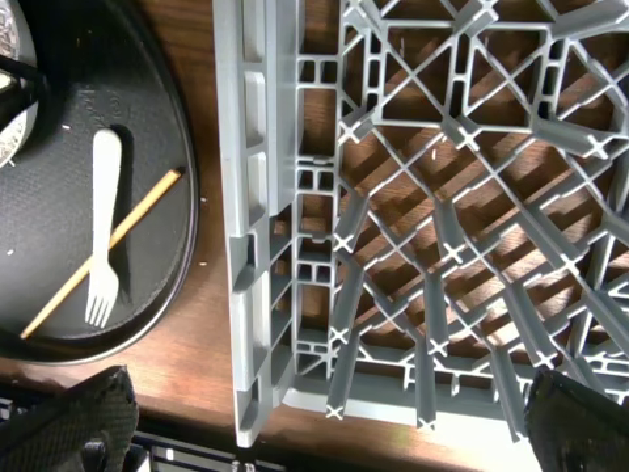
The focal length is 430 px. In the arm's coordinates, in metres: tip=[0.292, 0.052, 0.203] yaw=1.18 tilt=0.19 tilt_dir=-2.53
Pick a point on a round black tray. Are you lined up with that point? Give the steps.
Round black tray: pixel (4, 244)
Going straight down, the gripper lands at: (382, 188)
Gap right in the picture ≈ -0.324 m
Gap up in the picture ≈ -0.062 m
Picture right, in the arm's axes = (cos(yaw), sin(yaw)) = (cos(1.18), sin(1.18)) = (0.381, 0.925)
Picture up, in the arm's axes = (-sin(yaw), cos(yaw)) = (-0.925, 0.381)
Move = gap right × picture right + gap up × picture up = -0.324 × (0.381, 0.925) + (-0.062) × (-0.925, 0.381) = (-0.066, -0.323) m
Goal = tip + move = (0.292, 0.052) + (-0.066, -0.323) = (0.226, -0.271) m
Distance to move = √((-0.066)² + (-0.323)²) = 0.330 m
Lined up (within 0.02 m)? 0.330 ≥ 0.02, so no
